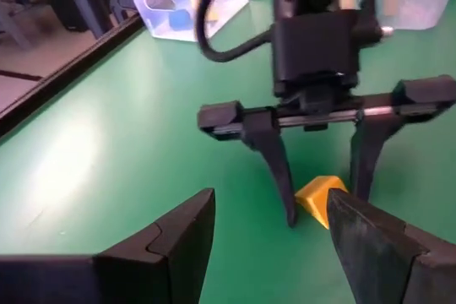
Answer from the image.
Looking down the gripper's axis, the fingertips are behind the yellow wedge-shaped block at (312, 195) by 8.7 cm.
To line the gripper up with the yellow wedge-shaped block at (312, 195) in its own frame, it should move 3.7 cm to the right and 4.4 cm down.
